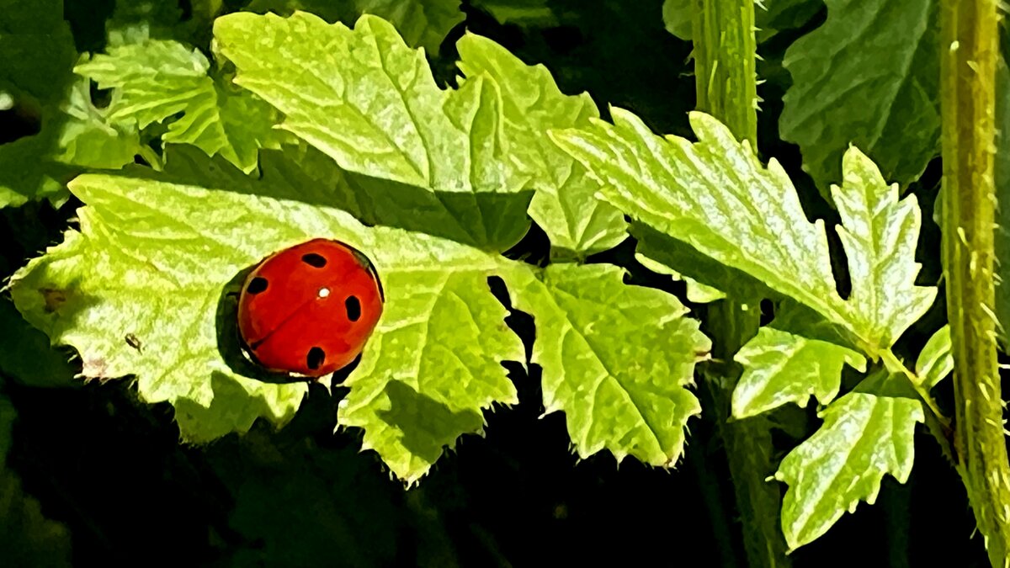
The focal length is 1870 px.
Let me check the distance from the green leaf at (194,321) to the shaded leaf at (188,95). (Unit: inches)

0.7 inches

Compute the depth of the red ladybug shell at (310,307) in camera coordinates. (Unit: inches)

3.4 inches

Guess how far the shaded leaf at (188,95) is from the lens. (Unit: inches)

3.6 inches

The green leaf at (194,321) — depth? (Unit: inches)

3.0 inches

